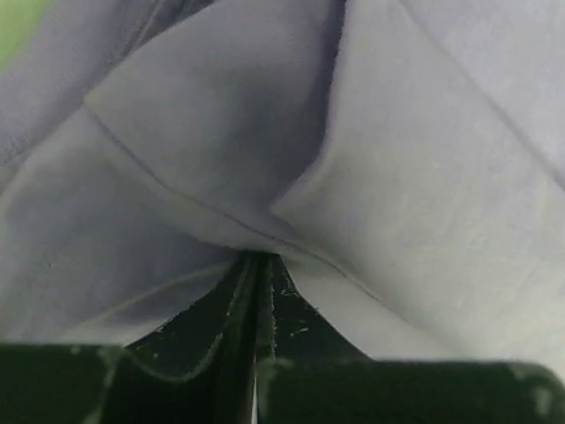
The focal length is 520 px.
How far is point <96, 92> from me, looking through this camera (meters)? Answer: 0.119 meters.
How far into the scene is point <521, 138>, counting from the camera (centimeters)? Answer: 15.7 centimeters.
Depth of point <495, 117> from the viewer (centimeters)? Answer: 15.0 centimeters.
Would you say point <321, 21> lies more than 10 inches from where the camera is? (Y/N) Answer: N.
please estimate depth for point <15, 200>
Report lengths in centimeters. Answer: 12.7 centimeters.
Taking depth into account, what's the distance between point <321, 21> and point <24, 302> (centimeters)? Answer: 10.7 centimeters.
